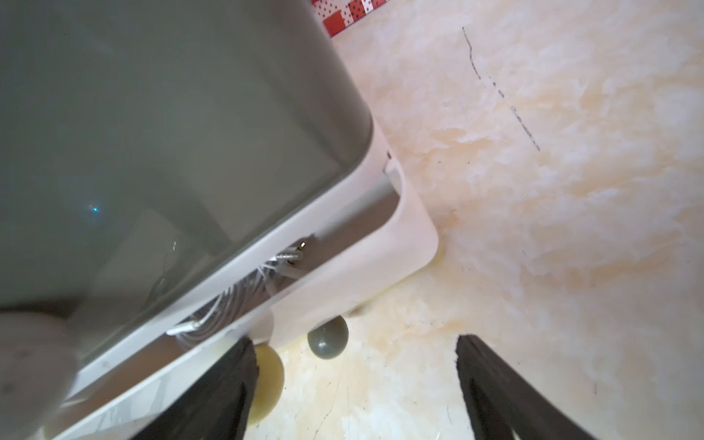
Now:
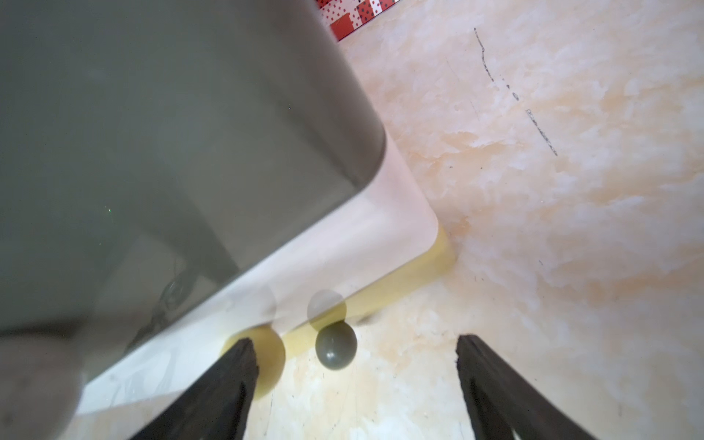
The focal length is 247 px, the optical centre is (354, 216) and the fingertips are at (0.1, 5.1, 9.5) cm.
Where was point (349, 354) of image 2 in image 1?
[341, 345]
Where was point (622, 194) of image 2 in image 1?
[599, 187]
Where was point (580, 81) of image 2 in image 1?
[562, 80]
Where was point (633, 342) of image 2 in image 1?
[609, 325]
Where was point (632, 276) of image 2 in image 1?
[607, 264]
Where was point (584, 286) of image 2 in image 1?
[564, 274]
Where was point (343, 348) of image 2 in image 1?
[334, 339]
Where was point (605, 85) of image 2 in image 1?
[584, 84]
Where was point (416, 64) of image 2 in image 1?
[407, 61]
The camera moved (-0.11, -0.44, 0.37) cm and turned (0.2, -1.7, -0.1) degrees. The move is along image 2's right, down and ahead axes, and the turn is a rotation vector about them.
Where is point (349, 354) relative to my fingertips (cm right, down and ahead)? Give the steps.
Same point in image 1: (341, 345)
Lens distortion: small
Corrected for the turn = (341, 345) rotated by (-0.2, 1.7, 0.1) degrees = (348, 346)
Shift in y = 346 − 354 = -8 px, too small to triangulate
Depth ≈ 16.2 cm
Right of the camera ≈ -0.3 cm
Down from the camera ≈ 8.5 cm
Offset = (right, down, depth) − fingertips = (-0.3, 8.5, 16.2) − (0.1, 5.1, 9.5) = (-0.4, 3.4, 6.7) cm
Between the fingers? no
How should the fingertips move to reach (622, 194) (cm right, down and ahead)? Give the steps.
Same point in image 1: (599, 187)
Lens distortion: small
Corrected for the turn = (599, 187) rotated by (-0.2, 1.7, 0.1) degrees = (614, 187)
Shift in x = 614 − 622 = -8 px, too small to triangulate
Depth ≈ 15.2 cm
Right of the camera ≈ 16.5 cm
Down from the camera ≈ -1.2 cm
Offset = (right, down, depth) − fingertips = (16.5, -1.2, 15.2) − (0.1, 5.1, 9.5) = (16.4, -6.3, 5.7) cm
Between the fingers? no
